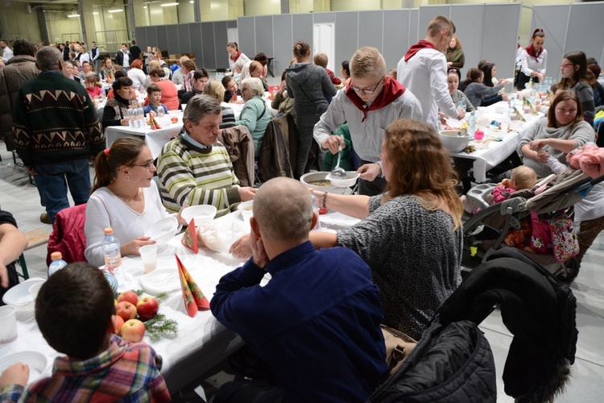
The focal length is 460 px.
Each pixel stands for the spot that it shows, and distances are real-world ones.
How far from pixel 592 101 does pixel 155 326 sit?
4.85 metres

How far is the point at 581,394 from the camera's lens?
2.23 metres

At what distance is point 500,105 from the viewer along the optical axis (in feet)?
18.4

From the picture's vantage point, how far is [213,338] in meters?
1.49

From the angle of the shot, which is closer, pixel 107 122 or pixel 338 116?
pixel 338 116

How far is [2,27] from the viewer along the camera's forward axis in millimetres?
23719

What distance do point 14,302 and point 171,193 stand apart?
1069 millimetres

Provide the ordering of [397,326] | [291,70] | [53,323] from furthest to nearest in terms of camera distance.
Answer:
[291,70] → [397,326] → [53,323]

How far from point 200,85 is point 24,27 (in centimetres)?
2462

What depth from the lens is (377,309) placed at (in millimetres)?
1300

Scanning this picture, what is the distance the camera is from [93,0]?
23.3 meters

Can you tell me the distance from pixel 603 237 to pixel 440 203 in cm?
318

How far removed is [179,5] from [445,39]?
21.0 metres

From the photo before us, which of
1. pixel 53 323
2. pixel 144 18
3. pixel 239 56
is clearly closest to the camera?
pixel 53 323

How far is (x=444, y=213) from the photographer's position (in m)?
1.62

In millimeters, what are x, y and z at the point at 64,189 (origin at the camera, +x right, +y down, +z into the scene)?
(-1994, -105, 3826)

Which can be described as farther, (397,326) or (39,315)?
(397,326)

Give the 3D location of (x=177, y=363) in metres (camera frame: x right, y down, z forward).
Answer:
(-0.38, 0.49, 1.38)

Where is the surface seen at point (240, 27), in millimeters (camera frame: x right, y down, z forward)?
(-2002, -5665, 14789)

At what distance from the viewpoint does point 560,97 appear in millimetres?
3457

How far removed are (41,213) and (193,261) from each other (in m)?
3.52

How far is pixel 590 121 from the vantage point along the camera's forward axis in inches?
178

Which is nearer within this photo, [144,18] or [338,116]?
[338,116]
